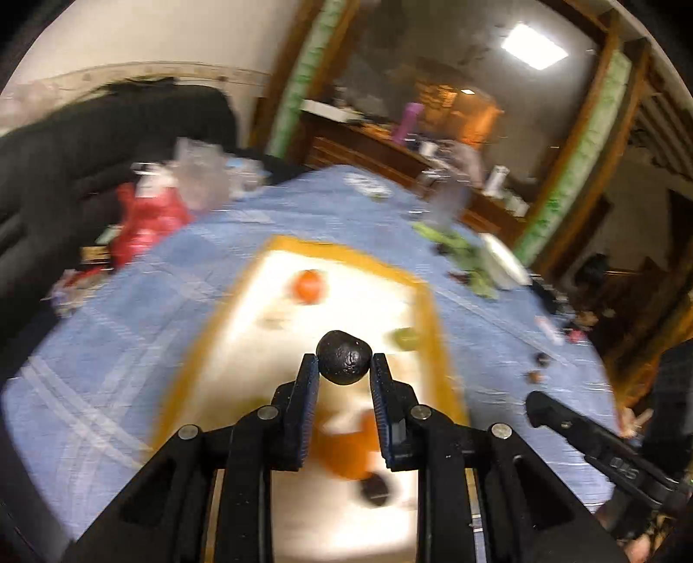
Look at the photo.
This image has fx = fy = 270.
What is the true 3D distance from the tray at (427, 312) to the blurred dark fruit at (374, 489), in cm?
Around 18.9 centimetres.
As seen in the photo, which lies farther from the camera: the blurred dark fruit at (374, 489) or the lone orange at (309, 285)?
The lone orange.
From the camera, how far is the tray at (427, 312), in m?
Around 0.278 metres.
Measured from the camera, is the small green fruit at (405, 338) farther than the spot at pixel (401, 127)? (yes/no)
No.
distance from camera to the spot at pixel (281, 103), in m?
Around 1.211 metres.
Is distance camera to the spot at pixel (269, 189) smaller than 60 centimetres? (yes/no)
Yes.
